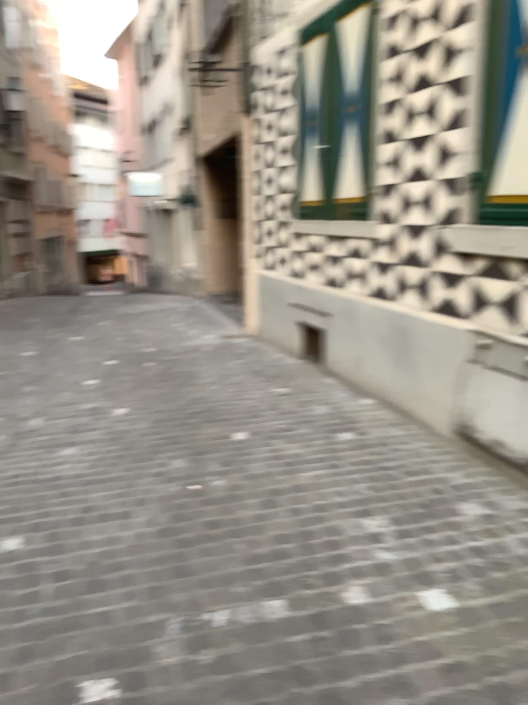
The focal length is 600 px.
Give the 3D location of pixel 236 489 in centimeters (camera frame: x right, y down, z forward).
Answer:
(-14, 70, 308)

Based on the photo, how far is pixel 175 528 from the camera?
8.88 feet

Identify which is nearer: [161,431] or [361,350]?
[161,431]

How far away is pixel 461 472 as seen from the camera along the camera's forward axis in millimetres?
3184

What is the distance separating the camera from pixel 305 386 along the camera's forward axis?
4895 mm

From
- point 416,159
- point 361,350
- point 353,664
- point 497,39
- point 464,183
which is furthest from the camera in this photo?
point 361,350

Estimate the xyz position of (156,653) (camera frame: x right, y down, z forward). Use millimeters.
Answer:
(-350, 979, 1953)

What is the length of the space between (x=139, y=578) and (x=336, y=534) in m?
0.85

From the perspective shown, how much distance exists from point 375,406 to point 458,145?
1.89 metres

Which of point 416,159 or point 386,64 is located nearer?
point 416,159

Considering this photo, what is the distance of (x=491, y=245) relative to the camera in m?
3.12

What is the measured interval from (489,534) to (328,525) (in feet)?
2.27

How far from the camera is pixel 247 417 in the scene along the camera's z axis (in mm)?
4177

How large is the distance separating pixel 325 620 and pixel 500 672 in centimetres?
57

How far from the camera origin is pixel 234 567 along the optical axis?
240cm

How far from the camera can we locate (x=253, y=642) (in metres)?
1.99

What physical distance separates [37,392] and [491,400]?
138 inches

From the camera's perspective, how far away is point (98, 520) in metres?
2.80

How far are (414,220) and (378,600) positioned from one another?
2.49 meters

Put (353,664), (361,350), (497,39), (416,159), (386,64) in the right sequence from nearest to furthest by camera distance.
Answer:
1. (353,664)
2. (497,39)
3. (416,159)
4. (386,64)
5. (361,350)

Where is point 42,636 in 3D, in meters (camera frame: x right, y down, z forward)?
(-0.76, 0.97, 2.06)

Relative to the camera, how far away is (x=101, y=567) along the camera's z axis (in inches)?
95.7

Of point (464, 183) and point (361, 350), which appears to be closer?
point (464, 183)
